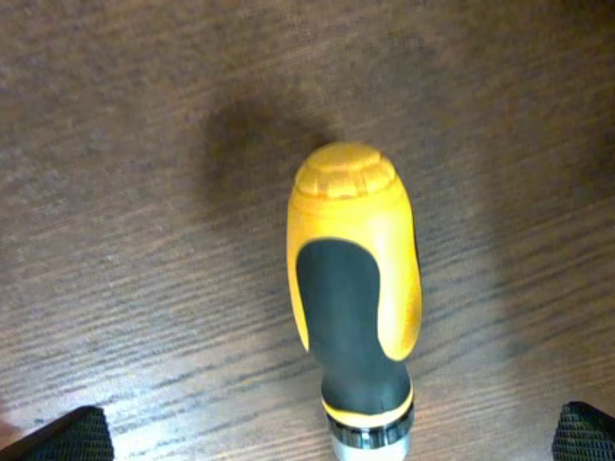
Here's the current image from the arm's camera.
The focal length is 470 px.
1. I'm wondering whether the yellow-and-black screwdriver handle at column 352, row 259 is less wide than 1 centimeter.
nope
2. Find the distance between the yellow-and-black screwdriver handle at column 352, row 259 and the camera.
It's about 9.5 centimeters away.
